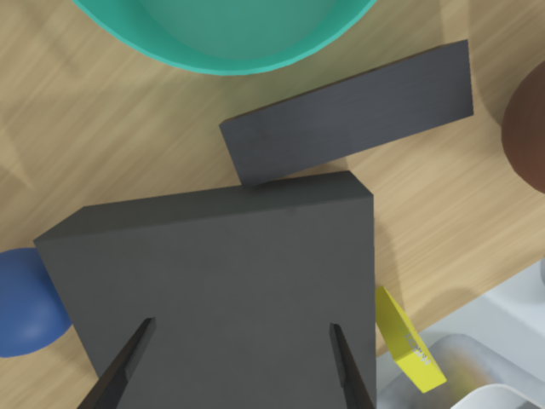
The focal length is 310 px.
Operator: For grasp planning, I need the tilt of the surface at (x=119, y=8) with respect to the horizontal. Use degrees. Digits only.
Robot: 82
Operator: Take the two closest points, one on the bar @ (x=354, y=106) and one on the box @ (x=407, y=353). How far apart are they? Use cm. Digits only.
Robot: 10
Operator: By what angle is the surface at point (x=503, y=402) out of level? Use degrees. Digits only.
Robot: 0
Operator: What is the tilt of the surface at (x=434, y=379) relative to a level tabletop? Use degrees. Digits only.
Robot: 0
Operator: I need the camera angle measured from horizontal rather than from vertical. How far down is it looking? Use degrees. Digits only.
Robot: 69
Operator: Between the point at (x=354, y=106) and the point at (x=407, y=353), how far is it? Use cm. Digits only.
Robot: 13
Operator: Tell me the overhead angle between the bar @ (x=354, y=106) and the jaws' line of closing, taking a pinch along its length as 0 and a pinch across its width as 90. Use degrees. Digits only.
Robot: 20
